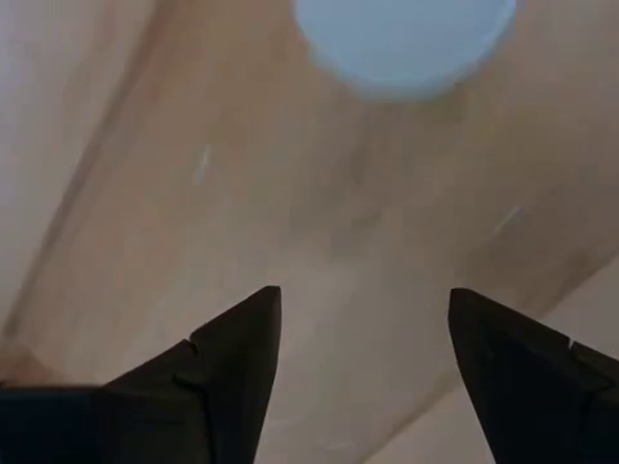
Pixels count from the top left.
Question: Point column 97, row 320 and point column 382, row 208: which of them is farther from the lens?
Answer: point column 97, row 320

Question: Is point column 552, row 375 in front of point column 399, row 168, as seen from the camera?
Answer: yes

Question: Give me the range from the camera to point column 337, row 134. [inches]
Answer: 4.6 inches

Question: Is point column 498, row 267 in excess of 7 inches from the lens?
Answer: no

